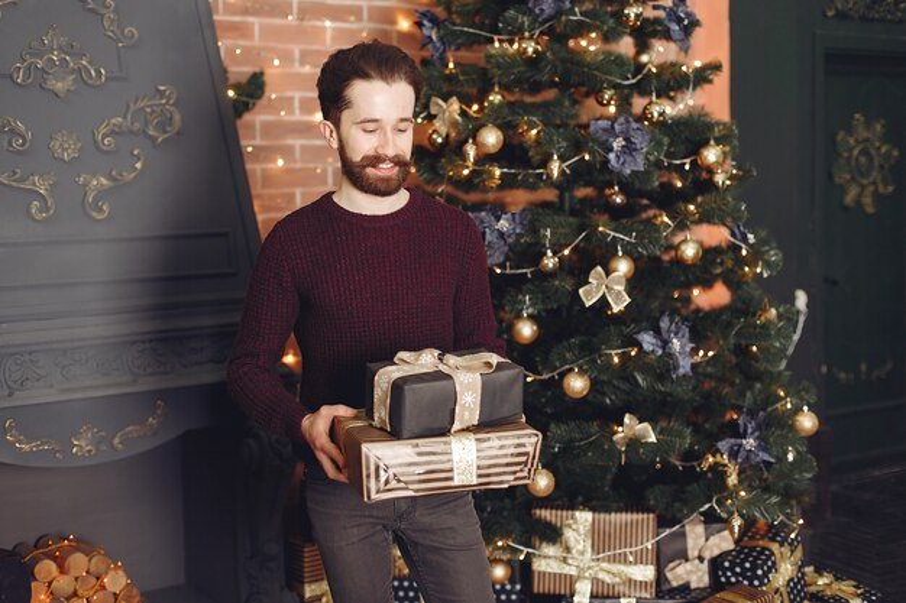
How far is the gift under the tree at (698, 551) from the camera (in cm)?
353.1
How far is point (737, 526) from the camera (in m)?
3.424
